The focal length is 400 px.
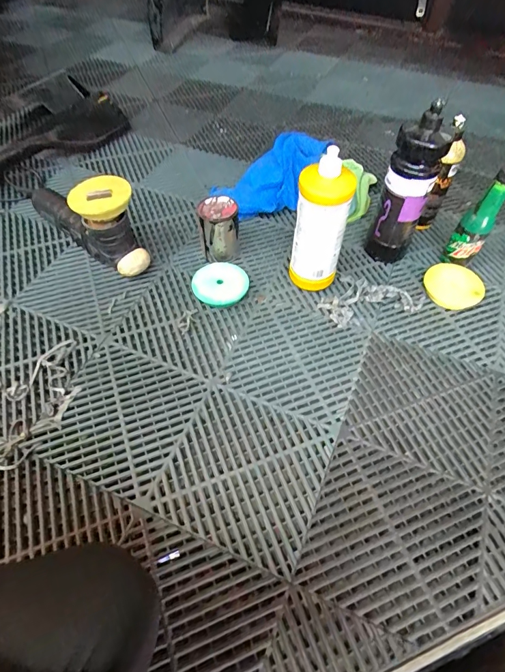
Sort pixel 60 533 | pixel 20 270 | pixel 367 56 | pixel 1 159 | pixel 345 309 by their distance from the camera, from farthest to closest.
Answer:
pixel 367 56 > pixel 1 159 > pixel 20 270 > pixel 345 309 > pixel 60 533

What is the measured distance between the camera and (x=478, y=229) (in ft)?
2.26

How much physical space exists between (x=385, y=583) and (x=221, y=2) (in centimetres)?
218.9

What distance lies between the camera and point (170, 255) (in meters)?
0.81

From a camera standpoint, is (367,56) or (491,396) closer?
(491,396)

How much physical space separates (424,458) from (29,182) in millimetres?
1075

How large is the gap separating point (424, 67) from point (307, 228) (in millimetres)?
1303

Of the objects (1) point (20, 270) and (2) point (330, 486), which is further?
(1) point (20, 270)

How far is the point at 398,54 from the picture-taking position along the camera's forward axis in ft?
4.92

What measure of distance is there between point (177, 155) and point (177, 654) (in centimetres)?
101.9

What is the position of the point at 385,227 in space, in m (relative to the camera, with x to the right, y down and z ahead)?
(0.242, -0.198, 0.729)

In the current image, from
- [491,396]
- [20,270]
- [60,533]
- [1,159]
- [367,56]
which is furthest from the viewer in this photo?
[367,56]

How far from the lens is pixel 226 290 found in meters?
0.70

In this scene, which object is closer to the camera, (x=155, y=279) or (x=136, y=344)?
(x=136, y=344)

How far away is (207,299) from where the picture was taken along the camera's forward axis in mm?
697

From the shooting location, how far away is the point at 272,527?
49.6 cm

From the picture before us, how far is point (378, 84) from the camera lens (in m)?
1.37

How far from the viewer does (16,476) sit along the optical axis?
1.728 feet

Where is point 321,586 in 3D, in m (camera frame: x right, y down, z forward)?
(0.079, 0.286, 0.457)

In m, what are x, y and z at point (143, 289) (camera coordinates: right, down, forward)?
(-0.199, -0.086, 0.735)

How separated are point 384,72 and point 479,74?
340 mm

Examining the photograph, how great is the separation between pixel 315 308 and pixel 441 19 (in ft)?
4.94

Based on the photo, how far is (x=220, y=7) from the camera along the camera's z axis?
175.5 cm
